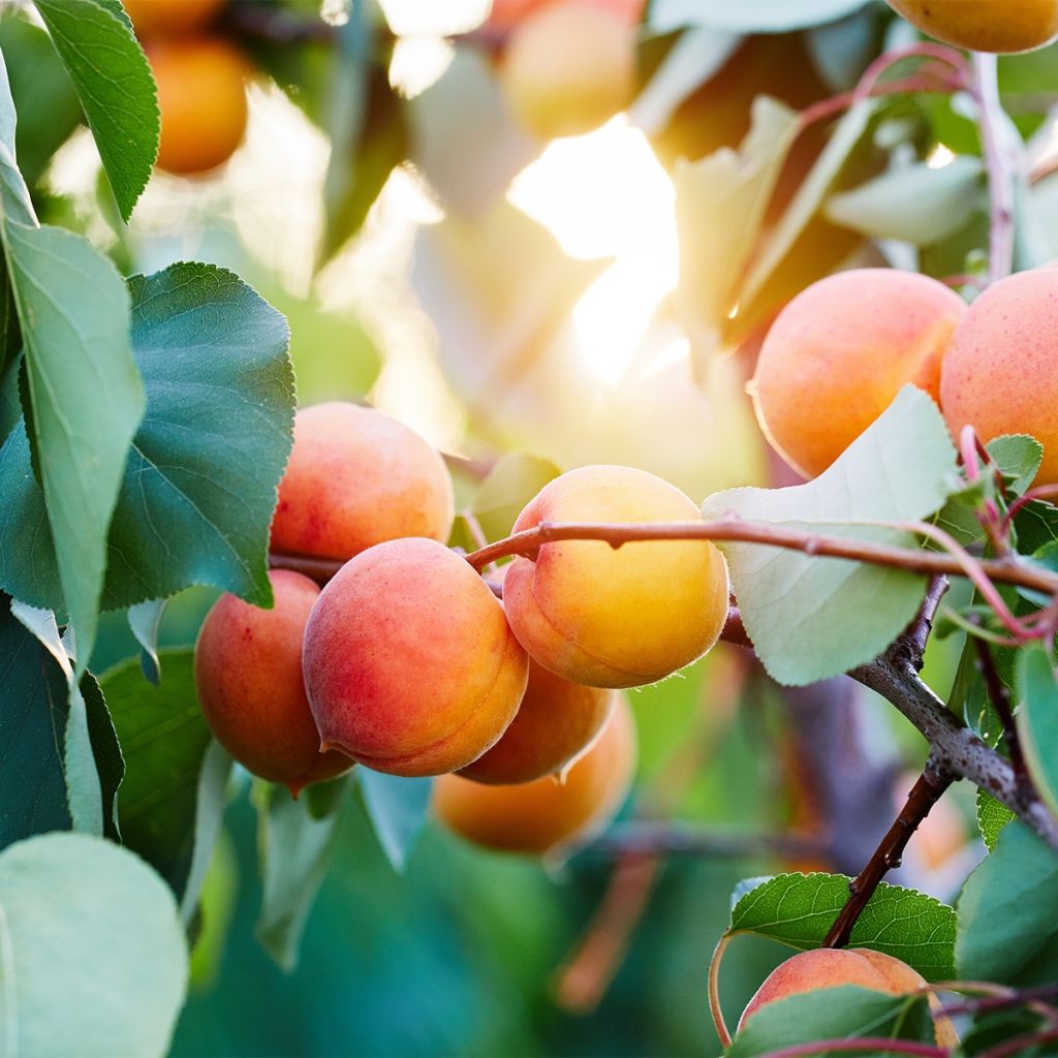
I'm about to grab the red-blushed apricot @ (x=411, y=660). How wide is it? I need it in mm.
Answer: 45
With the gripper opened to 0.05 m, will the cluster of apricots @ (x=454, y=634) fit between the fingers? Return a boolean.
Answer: False
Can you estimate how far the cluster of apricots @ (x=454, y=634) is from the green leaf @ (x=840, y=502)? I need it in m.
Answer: 0.085
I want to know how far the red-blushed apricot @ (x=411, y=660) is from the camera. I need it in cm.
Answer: 40.6
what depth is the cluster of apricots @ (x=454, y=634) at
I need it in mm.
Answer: 407
